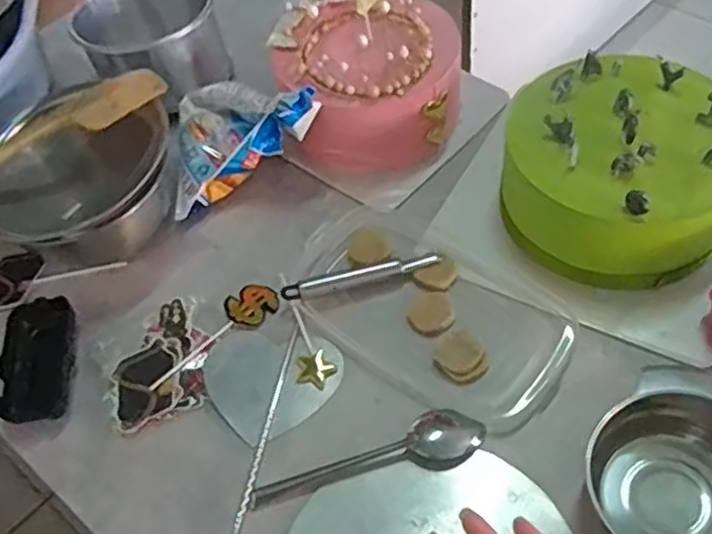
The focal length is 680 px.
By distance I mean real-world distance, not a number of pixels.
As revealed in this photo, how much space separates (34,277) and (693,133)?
0.58 m

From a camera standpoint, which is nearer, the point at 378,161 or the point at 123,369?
the point at 123,369

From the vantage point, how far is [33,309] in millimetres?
599

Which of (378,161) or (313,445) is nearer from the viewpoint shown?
(313,445)

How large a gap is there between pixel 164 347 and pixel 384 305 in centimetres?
18.7

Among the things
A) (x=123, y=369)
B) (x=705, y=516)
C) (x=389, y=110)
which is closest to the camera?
(x=705, y=516)

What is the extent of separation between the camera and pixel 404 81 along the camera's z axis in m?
0.63

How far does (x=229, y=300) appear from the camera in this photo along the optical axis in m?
0.60

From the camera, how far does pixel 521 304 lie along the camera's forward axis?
570 millimetres

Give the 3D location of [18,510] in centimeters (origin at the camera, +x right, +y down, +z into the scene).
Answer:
(-50.2, 36.7, 103.3)

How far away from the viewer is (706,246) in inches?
20.96

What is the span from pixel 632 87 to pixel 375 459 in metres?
0.39

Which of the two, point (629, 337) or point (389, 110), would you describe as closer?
point (629, 337)

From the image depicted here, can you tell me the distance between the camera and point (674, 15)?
1.59 m

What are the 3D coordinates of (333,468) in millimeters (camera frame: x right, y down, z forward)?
(-16, 150, 494)

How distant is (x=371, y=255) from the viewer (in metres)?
0.61

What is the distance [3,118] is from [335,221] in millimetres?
337

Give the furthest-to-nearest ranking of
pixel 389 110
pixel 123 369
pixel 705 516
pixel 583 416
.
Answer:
1. pixel 389 110
2. pixel 123 369
3. pixel 583 416
4. pixel 705 516

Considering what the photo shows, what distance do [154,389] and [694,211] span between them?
445mm

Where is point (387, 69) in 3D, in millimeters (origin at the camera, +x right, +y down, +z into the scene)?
(30, -173, 627)

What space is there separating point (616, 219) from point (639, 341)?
101mm

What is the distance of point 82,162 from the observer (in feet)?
2.11

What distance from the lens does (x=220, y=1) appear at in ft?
3.15
